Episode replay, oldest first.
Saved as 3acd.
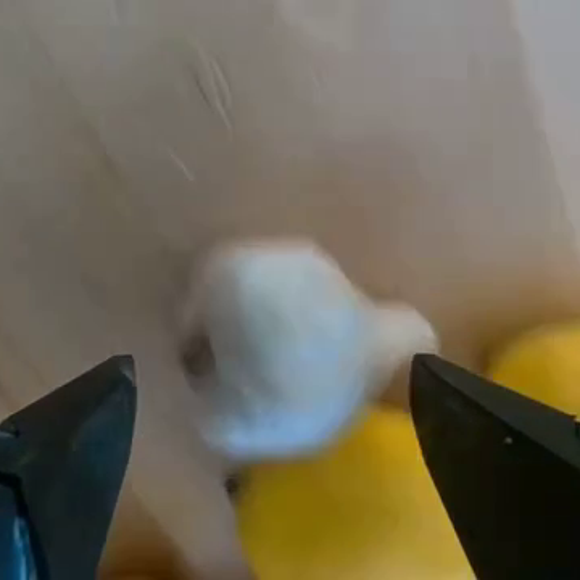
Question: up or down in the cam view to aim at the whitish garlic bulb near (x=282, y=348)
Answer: Up

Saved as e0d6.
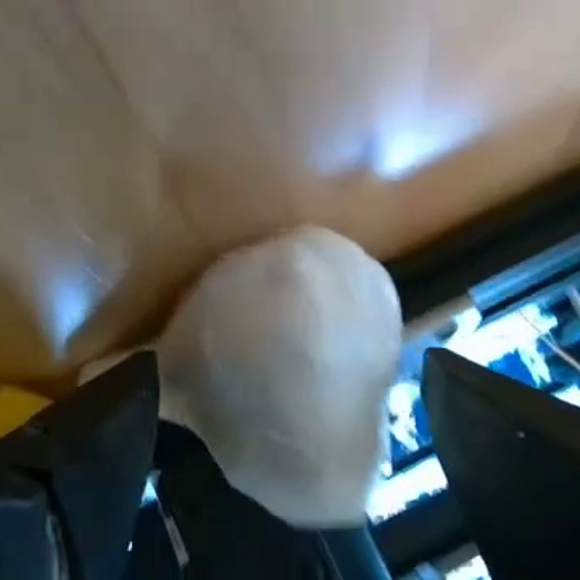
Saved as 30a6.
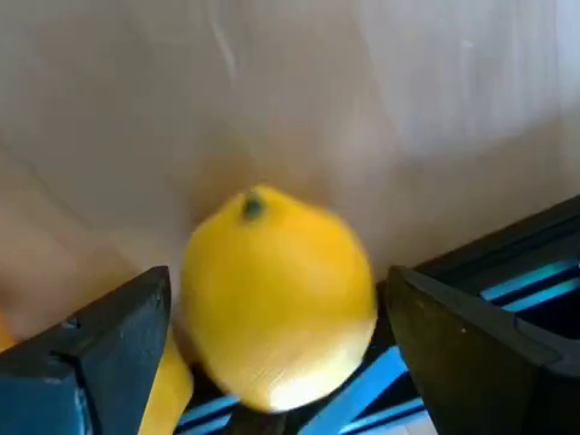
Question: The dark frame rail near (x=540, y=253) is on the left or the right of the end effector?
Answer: Right

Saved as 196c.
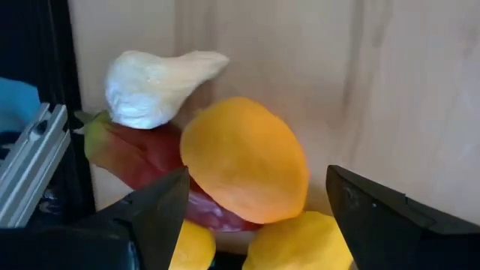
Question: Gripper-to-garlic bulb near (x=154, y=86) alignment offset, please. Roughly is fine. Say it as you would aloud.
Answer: Five centimetres left, then four centimetres up

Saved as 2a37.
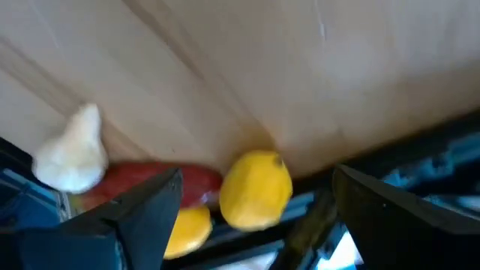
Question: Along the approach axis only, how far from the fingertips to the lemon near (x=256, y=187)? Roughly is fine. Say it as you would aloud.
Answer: Four centimetres

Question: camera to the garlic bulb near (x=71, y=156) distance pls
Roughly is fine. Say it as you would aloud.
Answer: Seventeen centimetres

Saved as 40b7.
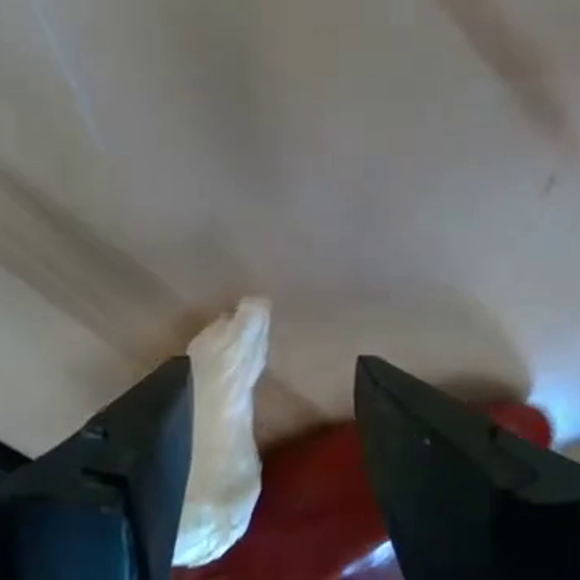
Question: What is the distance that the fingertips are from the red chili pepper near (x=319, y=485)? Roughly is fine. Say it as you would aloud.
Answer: Four centimetres

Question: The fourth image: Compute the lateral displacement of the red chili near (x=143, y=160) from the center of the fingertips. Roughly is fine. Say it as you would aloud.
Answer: Six centimetres left

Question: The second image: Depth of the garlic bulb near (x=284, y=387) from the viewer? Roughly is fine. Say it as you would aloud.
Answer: Ten centimetres

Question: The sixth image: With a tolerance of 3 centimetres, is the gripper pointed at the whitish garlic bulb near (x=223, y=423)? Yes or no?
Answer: Yes

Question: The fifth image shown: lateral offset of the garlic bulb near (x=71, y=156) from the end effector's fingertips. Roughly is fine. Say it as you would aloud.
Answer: Thirteen centimetres left

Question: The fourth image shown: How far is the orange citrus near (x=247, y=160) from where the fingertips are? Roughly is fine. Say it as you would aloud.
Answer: One centimetre

